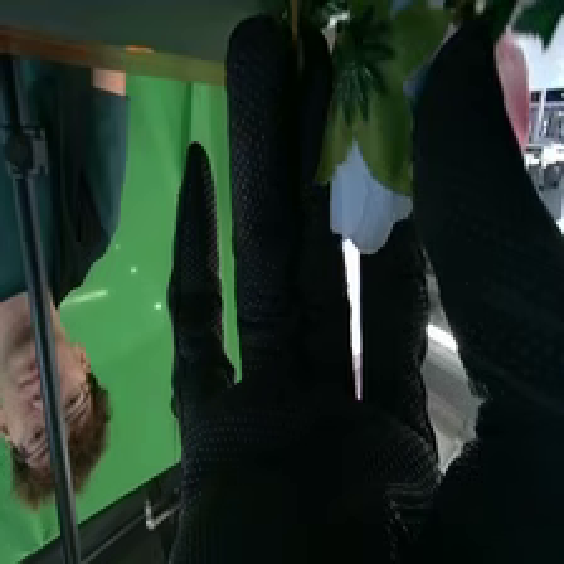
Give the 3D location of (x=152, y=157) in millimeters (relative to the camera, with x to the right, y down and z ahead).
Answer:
(-514, -268, 1100)

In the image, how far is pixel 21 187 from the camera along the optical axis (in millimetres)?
329

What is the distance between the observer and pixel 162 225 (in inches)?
46.08

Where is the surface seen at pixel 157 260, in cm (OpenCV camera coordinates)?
(-53.1, -4.6, 118.2)

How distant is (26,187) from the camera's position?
332 millimetres

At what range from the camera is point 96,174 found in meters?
0.667

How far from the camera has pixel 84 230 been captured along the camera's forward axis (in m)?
0.671

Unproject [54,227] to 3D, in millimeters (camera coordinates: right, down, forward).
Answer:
(-518, -66, 633)

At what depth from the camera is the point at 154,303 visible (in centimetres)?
120.7

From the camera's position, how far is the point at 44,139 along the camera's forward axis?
1.136ft

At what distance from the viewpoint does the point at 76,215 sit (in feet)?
2.150

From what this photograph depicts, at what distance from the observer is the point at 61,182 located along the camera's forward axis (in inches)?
24.48
